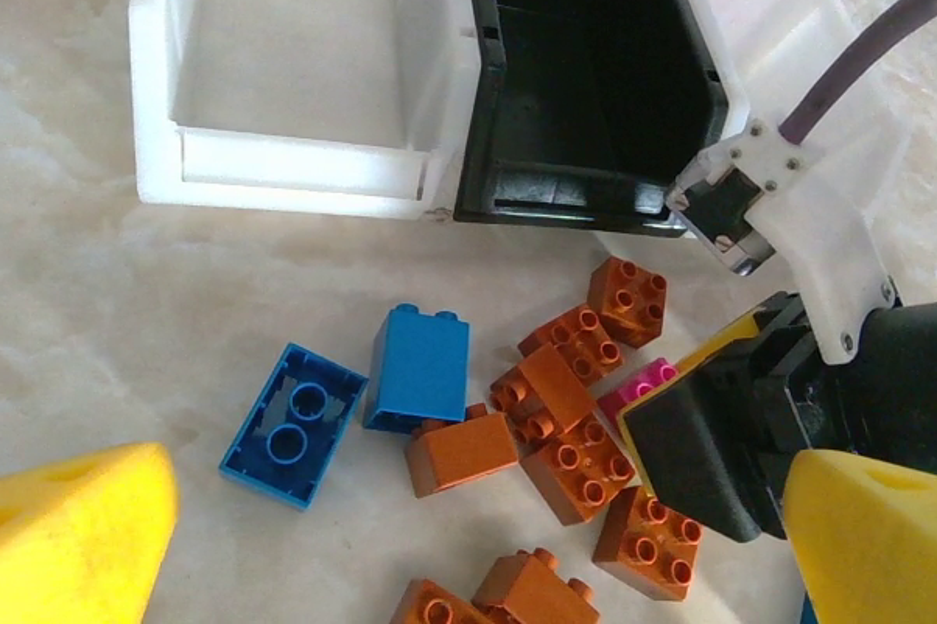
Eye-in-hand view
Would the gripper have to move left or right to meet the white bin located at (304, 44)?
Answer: left
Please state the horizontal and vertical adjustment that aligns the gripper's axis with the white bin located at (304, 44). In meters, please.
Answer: 0.090 left, 0.032 up
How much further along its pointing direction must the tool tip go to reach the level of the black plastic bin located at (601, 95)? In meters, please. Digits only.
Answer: 0.297
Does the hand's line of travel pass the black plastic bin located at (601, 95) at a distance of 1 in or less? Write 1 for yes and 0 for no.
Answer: 0
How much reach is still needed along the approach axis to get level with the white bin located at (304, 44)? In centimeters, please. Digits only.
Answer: 25.7
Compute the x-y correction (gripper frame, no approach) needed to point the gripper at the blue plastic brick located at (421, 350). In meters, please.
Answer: 0.022 left, 0.059 down
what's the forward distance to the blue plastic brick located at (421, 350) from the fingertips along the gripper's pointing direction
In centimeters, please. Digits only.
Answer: 11.8
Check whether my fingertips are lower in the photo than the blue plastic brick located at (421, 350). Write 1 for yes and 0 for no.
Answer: 1
